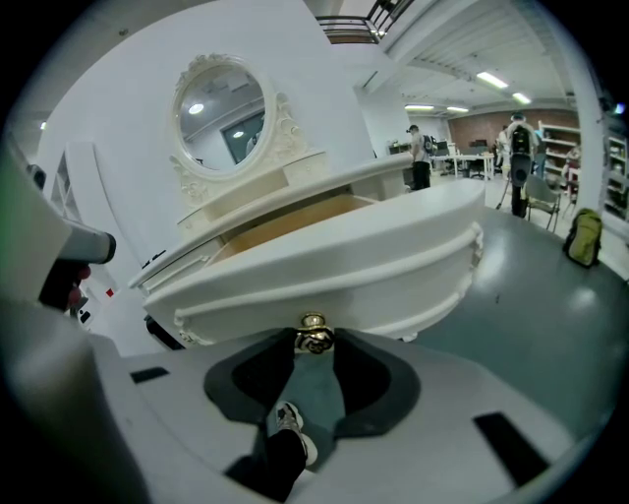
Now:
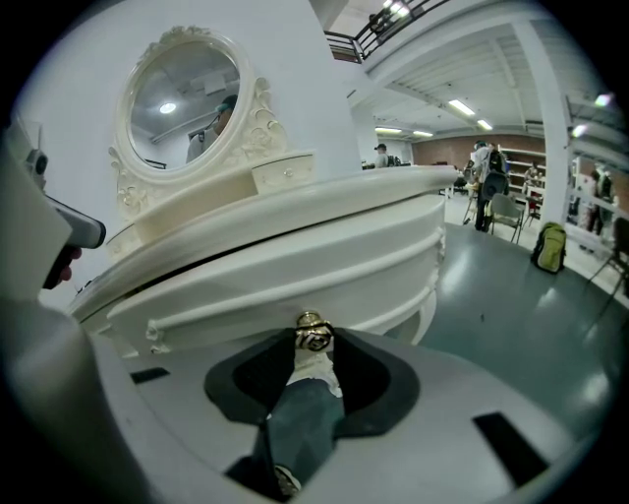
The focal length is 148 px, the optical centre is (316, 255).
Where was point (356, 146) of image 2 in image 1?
[367, 137]
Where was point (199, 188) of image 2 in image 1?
[248, 183]
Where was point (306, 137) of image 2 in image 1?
[322, 135]
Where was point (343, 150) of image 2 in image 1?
[355, 141]
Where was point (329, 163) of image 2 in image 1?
[344, 154]
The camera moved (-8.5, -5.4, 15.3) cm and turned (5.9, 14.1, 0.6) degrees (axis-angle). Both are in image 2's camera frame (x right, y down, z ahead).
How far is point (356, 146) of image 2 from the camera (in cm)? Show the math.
Same point in image 1: (367, 137)
Lens distortion: too large to triangulate
Depth by eye ≈ 54.1 cm
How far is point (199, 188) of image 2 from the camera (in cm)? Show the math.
Same point in image 1: (248, 183)
Lens distortion: too large to triangulate
Depth by eye ≈ 30.1 cm
